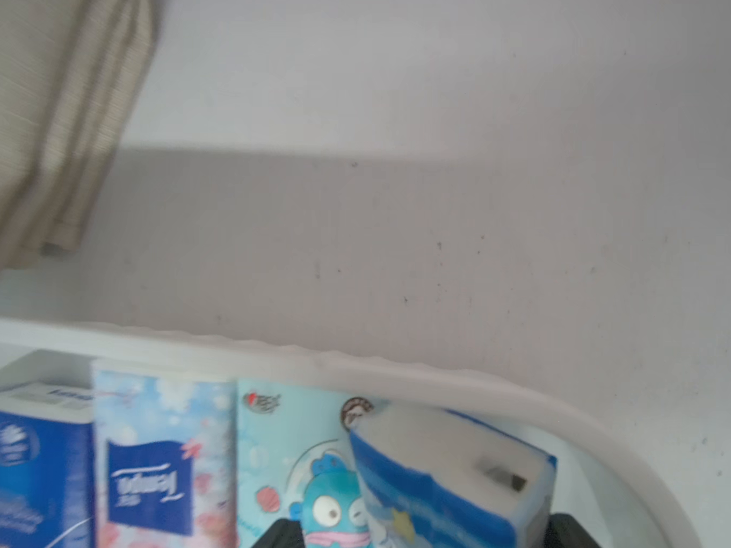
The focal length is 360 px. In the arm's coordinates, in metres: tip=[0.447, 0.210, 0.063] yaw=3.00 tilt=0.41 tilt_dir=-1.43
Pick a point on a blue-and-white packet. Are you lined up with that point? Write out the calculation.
Blue-and-white packet: pixel (454, 490)
Spot straight below the gripper: (409, 528)
Error right in the image ≈ 0.010 m
Error up in the image ≈ 0.022 m
Image right, in the arm's axes = (cos(yaw), sin(yaw)) = (cos(3.00), sin(3.00)) = (-0.990, 0.141)
Image up, in the arm's axes = (-sin(yaw), cos(yaw)) = (-0.141, -0.990)
Move = error right · image right + error up · image up = 0.010 · (-0.990, 0.141) + 0.022 · (-0.141, -0.990) = (-0.013, -0.020) m
Goal = tip + move = (0.447, 0.210) + (-0.013, -0.020) = (0.434, 0.190) m
Length of the move = √((-0.013)² + (-0.020)²) = 0.024 m
Lined up (within 0.02 m)? 0.024 ≥ 0.02, so no
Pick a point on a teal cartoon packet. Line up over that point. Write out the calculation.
Teal cartoon packet: pixel (297, 461)
Spot straight below the gripper: (409, 528)
Error right in the image ≈ -0.034 m
Error up in the image ≈ 0.011 m
Image right, in the arm's axes = (cos(yaw), sin(yaw)) = (cos(3.00), sin(3.00)) = (-0.990, 0.141)
Image up, in the arm's axes = (-sin(yaw), cos(yaw)) = (-0.141, -0.990)
Move = error right · image right + error up · image up = -0.034 · (-0.990, 0.141) + 0.011 · (-0.141, -0.990) = (0.032, -0.016) m
Goal = tip + move = (0.447, 0.210) + (0.032, -0.016) = (0.479, 0.194) m
Length of the move = √(0.032² + (-0.016)²) = 0.036 m
Lined up already (within 0.02 m)? 0.036 ≥ 0.02, so no
